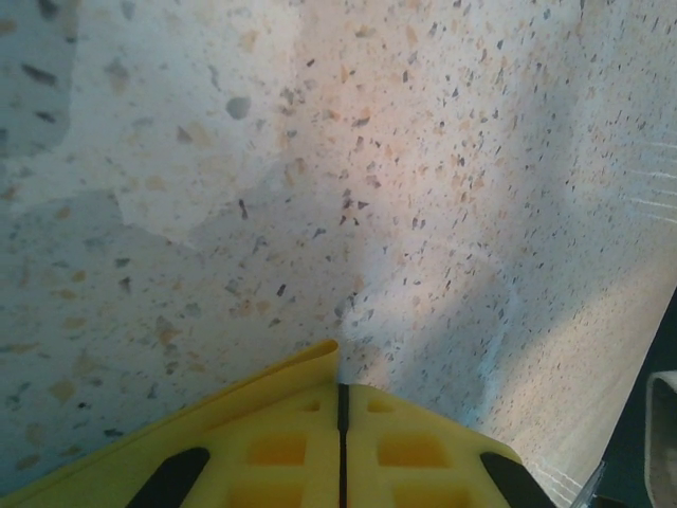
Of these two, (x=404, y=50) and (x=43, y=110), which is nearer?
(x=43, y=110)

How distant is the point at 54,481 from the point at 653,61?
0.754 ft

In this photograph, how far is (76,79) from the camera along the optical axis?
0.145ft

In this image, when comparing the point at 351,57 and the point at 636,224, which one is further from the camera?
the point at 636,224

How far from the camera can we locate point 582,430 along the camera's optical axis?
36.7 cm

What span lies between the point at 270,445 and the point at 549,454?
0.308 meters

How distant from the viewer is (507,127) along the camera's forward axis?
10.7 centimetres

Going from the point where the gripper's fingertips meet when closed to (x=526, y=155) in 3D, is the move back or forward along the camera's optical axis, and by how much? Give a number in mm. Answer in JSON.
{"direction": "forward", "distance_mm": 26}

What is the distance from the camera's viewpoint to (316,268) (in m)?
0.078

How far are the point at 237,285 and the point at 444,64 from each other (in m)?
0.060

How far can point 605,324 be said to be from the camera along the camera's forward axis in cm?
27.9

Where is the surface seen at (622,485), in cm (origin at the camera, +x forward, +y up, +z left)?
(59.7, -33.9, -41.6)

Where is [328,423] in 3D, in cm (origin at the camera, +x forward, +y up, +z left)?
(7.1, -2.9, 0.2)

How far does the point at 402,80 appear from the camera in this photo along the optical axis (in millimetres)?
76

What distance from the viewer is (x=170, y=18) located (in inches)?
1.89

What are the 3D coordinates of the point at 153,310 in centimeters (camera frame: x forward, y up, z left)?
(5.9, -0.8, 2.6)

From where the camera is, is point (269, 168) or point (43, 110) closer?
point (43, 110)

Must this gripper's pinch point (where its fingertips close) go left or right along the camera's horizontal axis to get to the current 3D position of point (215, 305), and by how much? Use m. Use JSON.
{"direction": "left", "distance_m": 0.021}

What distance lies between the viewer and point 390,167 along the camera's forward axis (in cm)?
8.2

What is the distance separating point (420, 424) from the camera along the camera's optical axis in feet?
0.230

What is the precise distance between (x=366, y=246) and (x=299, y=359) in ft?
0.087

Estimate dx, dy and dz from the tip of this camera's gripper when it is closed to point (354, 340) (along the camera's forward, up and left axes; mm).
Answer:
(0, 15, -2)

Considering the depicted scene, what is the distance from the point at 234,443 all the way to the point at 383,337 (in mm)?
46

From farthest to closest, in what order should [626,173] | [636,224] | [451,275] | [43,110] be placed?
[636,224] → [626,173] → [451,275] → [43,110]

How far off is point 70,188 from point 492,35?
8.8cm

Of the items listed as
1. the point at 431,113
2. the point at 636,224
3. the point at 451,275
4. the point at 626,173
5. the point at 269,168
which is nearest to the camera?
the point at 269,168

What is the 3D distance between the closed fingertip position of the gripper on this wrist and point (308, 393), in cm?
1.4
